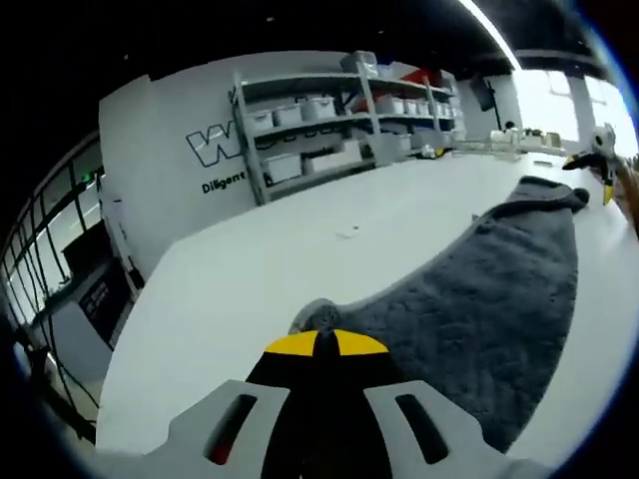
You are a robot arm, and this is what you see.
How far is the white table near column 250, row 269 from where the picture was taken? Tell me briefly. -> 1.1 feet, roughly.
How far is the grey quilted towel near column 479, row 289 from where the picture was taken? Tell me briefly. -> 0.5 feet, roughly.
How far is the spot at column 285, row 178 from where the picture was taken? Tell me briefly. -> 7.2 feet, roughly.
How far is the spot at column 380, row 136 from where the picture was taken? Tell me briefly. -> 7.0 feet, roughly.
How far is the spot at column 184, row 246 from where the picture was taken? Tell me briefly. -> 2.0 feet, roughly.
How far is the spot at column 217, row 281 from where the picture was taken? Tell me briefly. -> 1.1 feet, roughly.
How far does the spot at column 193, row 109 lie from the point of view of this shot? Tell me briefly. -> 5.8 feet from the camera.
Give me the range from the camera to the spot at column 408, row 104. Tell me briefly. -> Approximately 8.2 feet.
